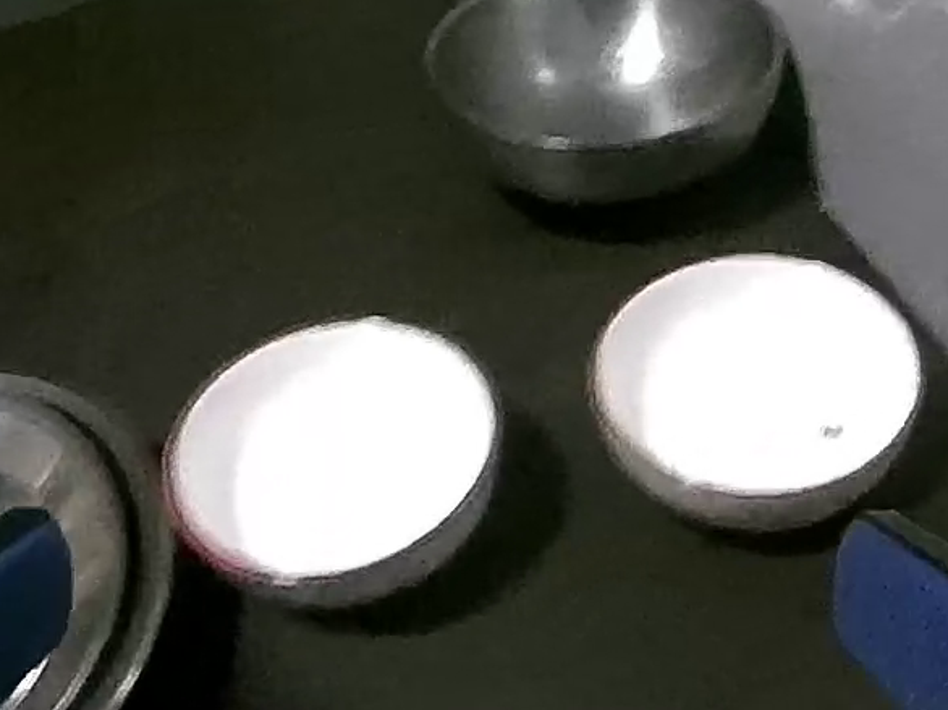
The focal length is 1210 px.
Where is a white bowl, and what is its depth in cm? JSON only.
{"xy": [757, 390], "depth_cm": 33.2}
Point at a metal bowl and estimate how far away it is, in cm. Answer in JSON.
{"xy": [604, 83], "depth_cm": 44.0}
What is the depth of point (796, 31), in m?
0.40
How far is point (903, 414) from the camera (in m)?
0.29
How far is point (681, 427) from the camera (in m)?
0.32
